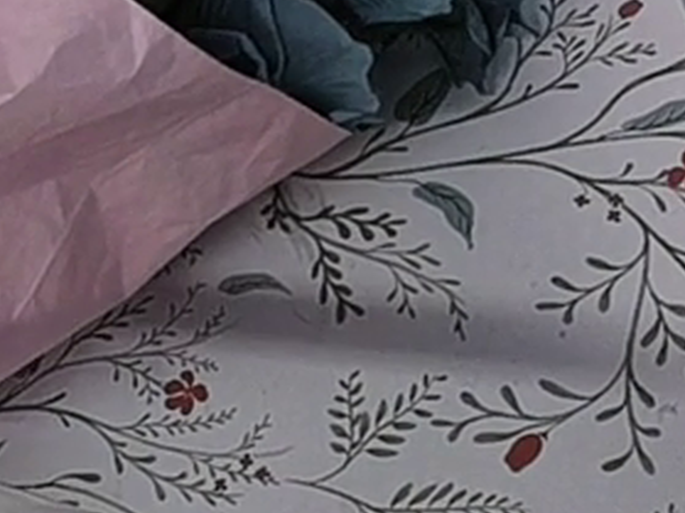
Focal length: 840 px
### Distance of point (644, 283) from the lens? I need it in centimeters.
Somewhere near 21.5 cm.

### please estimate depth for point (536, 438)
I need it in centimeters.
Close to 20.5 cm.

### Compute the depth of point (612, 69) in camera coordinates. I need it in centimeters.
Somewhere near 25.0 cm.

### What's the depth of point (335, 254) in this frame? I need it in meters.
Somewhere near 0.251 m.

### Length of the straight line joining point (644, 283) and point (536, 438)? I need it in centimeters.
Roughly 5.1 cm in a straight line.

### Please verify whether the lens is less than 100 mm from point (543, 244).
No

